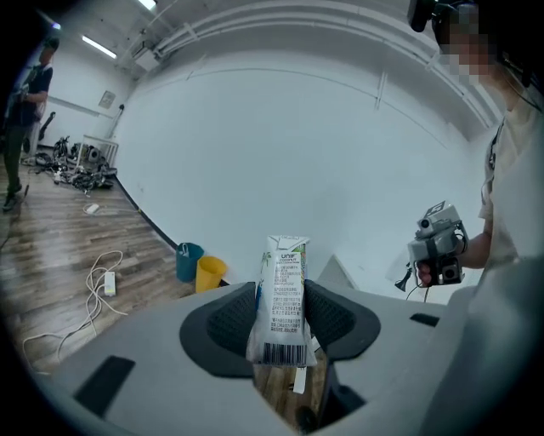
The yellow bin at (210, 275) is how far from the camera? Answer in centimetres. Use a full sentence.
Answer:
Relative to the camera, the yellow bin at (210, 275) sits at a depth of 86.2 centimetres.
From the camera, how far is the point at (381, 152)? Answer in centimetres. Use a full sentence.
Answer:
In this image, the depth of the point at (381, 152) is roughly 79.7 centimetres.
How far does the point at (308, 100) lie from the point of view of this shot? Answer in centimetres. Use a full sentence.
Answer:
The distance from the camera to the point at (308, 100) comes out to 89.8 centimetres.
